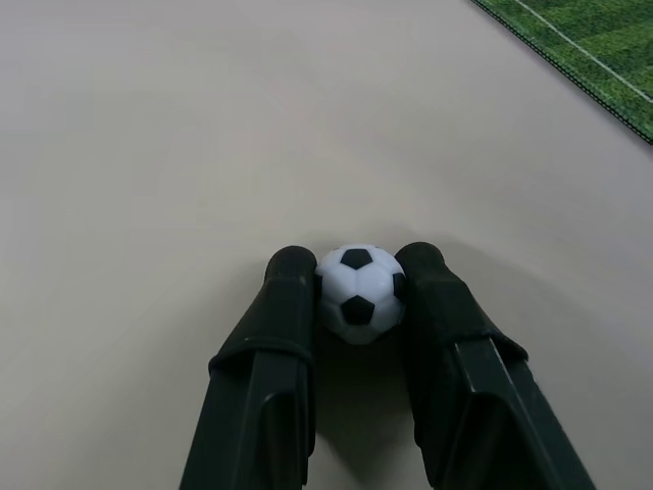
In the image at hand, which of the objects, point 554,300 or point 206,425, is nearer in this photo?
point 206,425

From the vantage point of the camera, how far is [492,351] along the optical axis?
0.198 feet

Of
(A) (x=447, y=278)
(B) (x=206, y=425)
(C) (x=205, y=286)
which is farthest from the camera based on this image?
(C) (x=205, y=286)

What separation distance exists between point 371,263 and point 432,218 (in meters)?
0.035

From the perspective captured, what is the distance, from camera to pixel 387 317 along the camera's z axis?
79mm

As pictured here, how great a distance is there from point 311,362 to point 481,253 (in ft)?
0.199

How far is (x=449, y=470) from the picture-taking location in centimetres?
6.3

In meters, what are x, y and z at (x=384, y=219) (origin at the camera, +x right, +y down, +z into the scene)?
(0.015, -0.007, 0.109)

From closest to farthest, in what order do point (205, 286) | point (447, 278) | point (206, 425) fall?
point (206, 425), point (447, 278), point (205, 286)

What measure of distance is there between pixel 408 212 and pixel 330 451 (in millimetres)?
62

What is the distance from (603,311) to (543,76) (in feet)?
0.293

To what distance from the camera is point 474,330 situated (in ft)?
0.205

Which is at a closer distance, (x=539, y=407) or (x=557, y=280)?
(x=539, y=407)

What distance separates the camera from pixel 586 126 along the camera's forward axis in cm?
12.7

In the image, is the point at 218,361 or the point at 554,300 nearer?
the point at 218,361

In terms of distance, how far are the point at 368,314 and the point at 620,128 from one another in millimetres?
110

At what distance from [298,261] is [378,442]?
1.53 inches

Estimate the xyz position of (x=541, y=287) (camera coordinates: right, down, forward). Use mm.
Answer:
(52, 10, 97)

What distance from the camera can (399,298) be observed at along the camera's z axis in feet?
0.262

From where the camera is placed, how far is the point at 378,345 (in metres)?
0.092

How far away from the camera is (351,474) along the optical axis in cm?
7.5

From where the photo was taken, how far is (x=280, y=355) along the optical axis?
0.060 meters

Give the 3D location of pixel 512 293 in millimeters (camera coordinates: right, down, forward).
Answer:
(45, 11, 97)
